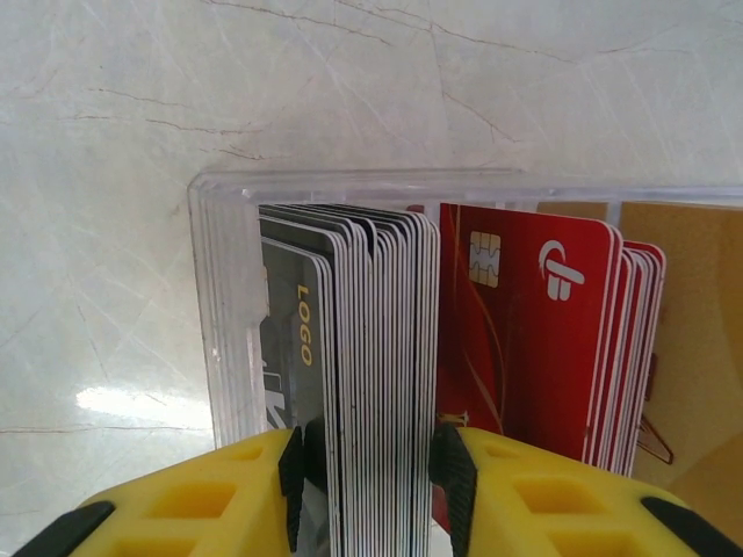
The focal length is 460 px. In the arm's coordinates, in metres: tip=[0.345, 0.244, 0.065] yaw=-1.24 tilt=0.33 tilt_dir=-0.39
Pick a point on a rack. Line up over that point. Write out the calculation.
Rack: at (226, 302)
Going straight down, the gripper lands at: (373, 452)
Offset right in the picture ≈ -0.032 m
Offset up in the picture ≈ 0.021 m
Picture right, in the arm's axes = (cos(yaw), sin(yaw)) = (cos(-1.24), sin(-1.24)) = (0.325, -0.946)
Picture up, in the arm's axes = (-sin(yaw), cos(yaw)) = (0.946, 0.325)
Move = offset right × picture right + offset up × picture up = -0.032 × (0.325, -0.946) + 0.021 × (0.946, 0.325) = (0.009, 0.037) m
New position = tip + move = (0.345, 0.244) + (0.009, 0.037) = (0.354, 0.281) m
Length of the move = √(0.009² + 0.037²) = 0.038 m
Lined up already (within 0.02 m)? 0.038 ≥ 0.02, so no
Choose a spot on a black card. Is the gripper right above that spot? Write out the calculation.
Black card: at (291, 349)
Going straight down, the gripper lands at: (373, 452)
Offset right in the picture ≈ -0.015 m
Offset up in the picture ≈ 0.022 m
Picture right, in the arm's axes = (cos(yaw), sin(yaw)) = (cos(-1.24), sin(-1.24)) = (0.325, -0.946)
Picture up, in the arm's axes = (-sin(yaw), cos(yaw)) = (0.946, 0.325)
Move = offset right × picture right + offset up × picture up = -0.015 × (0.325, -0.946) + 0.022 × (0.946, 0.325) = (0.016, 0.021) m
New position = tip + move = (0.345, 0.244) + (0.016, 0.021) = (0.361, 0.265) m
Length of the move = √(0.016² + 0.021²) = 0.026 m
Lined up (within 0.02 m)? 0.026 ≥ 0.02, so no
